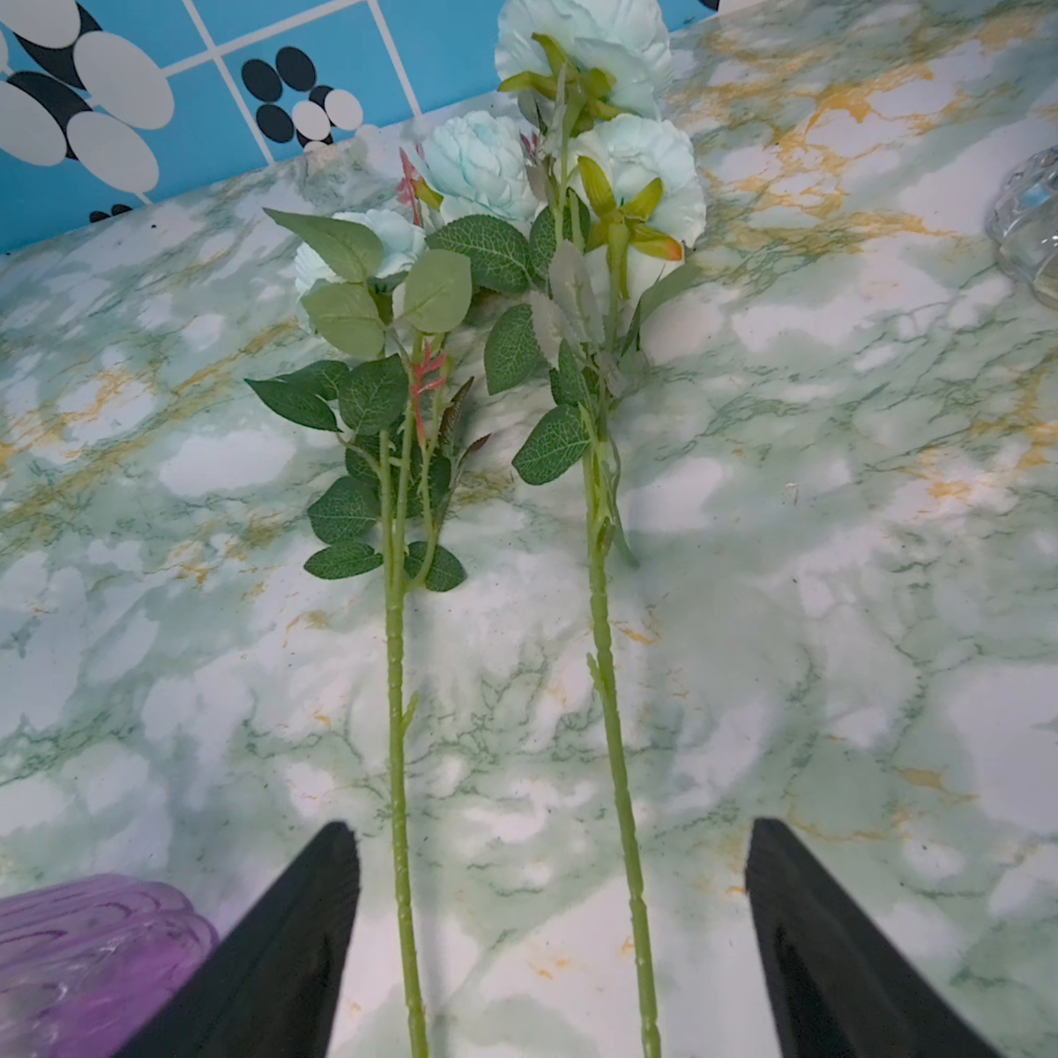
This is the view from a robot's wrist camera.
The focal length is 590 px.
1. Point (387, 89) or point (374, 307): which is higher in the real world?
point (374, 307)
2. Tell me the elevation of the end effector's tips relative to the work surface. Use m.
0.115 m
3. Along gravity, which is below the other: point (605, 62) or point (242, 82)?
point (242, 82)
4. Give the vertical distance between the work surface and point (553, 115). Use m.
0.067 m
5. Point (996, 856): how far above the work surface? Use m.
0.000 m
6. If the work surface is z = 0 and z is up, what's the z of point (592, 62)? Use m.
0.082 m
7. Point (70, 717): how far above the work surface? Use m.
0.000 m
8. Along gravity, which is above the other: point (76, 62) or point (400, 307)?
point (76, 62)
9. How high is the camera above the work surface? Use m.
0.220 m
